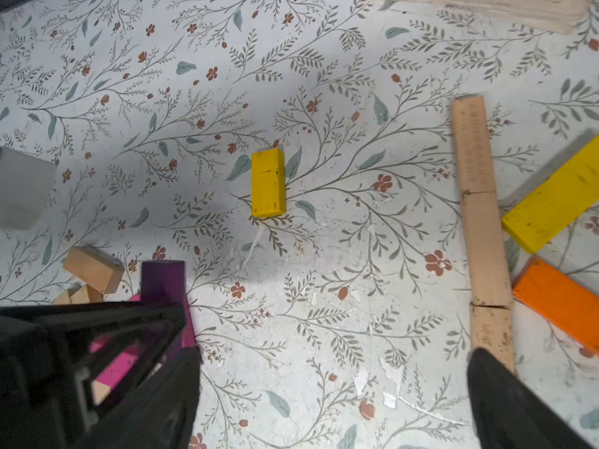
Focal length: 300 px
| L/R offset from the fingertips to the yellow block | 164 mm right |
| L/R offset from the fingertips to the tan stem | 105 mm right |
| the yellow block forward distance from tips along the tool axis | 128 mm |
